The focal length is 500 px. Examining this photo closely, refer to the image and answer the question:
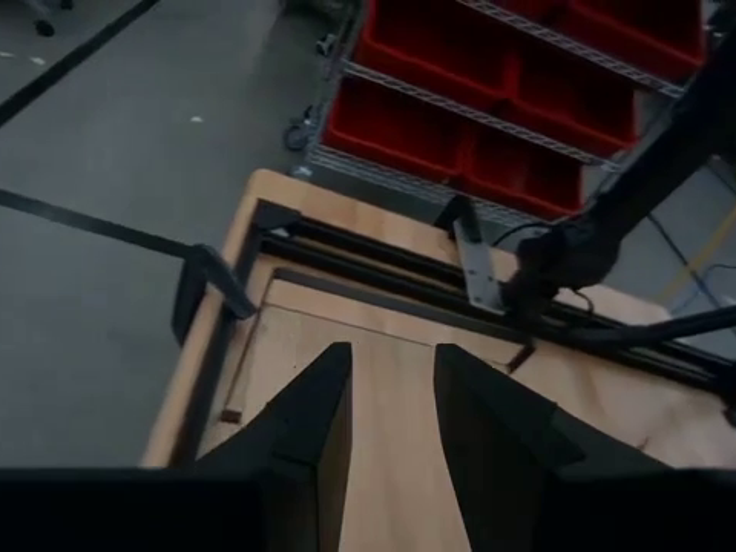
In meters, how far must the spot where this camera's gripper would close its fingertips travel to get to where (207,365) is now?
0.377

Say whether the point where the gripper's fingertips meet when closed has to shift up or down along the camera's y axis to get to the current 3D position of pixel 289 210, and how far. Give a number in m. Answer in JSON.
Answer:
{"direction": "up", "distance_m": 0.104}

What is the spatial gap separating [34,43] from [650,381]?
2.679 m

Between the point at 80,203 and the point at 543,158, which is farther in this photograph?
the point at 543,158

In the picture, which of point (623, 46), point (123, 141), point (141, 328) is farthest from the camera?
point (123, 141)

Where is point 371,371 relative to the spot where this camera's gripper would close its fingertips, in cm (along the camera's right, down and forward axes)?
(-0.3, 4.5, 22.7)

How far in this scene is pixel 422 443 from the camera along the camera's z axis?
0.311 m

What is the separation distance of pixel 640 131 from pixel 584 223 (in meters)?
1.694

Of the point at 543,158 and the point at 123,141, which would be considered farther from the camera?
the point at 543,158

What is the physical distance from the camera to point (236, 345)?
47.7cm

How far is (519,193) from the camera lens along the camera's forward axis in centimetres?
205.5

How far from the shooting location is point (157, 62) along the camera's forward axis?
8.105 feet

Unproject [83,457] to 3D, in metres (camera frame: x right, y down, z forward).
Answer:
(-0.639, 0.408, 1.077)

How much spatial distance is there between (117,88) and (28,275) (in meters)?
1.191

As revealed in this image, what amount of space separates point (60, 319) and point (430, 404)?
128.5 cm

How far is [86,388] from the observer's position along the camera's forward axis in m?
1.187

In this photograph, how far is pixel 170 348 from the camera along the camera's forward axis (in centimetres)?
135.9

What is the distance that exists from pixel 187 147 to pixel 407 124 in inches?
35.99

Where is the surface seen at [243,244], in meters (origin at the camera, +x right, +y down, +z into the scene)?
(-0.146, -0.037, 0.575)

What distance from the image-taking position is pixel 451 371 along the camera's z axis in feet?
0.300

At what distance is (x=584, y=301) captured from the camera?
80.0cm

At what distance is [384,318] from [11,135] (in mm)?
1784

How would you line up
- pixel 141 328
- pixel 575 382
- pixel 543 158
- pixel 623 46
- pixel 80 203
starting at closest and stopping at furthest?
pixel 575 382, pixel 141 328, pixel 80 203, pixel 623 46, pixel 543 158

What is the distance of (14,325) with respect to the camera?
122.5cm

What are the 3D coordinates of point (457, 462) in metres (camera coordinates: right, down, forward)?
(0.016, 0.034, 0.090)

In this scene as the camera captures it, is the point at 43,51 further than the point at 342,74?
Yes

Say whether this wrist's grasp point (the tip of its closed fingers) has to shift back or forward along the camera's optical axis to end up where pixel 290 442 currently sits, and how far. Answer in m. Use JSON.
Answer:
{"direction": "back", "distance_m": 0.047}
